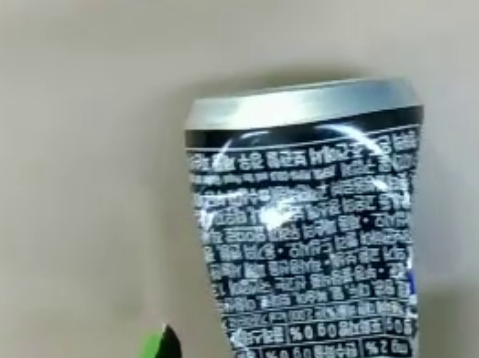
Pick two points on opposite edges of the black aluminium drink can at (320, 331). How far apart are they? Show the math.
Real span ≈ 3.7 cm
Edge pixels: (226, 338), (418, 324)
Span in pixels = √((418 - 226)² + (338 - 324)²) = 193 px
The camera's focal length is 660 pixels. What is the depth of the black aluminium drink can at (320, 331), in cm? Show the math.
Depth = focal length · real span / span in pixels = 660 · 3.7 / 193 = 12.7 cm
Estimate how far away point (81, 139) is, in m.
0.158
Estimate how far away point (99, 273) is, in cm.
16.4
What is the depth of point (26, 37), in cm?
15.3
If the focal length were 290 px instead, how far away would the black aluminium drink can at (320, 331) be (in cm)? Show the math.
Depth = focal length · real span / span in pixels = 290 · 3.7 / 193 = 5.6 cm
